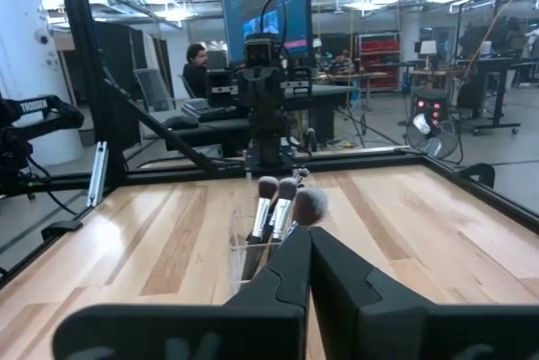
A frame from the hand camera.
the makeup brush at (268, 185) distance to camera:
354 mm
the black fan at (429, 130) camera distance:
3253 mm
